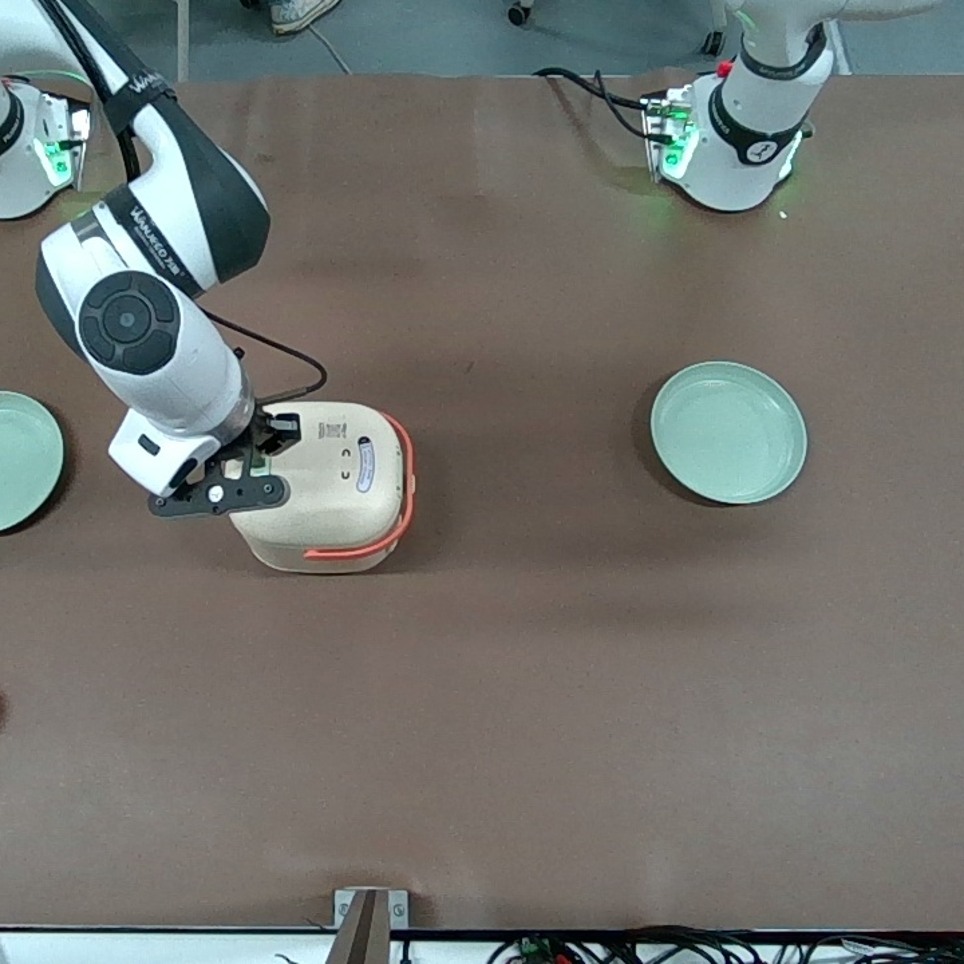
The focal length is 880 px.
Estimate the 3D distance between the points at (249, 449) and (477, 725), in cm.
45.9
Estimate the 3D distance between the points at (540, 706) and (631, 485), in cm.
30.6
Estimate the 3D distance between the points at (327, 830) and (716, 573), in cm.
56.0
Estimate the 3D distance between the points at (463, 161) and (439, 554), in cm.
60.3
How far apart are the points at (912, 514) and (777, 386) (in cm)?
22.8
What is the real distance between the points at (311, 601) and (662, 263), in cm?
68.8
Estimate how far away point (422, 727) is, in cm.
102.9
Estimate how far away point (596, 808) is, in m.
0.997
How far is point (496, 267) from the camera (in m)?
1.252
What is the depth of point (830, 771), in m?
1.002
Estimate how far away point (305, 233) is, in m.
1.262
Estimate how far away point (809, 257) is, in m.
1.246
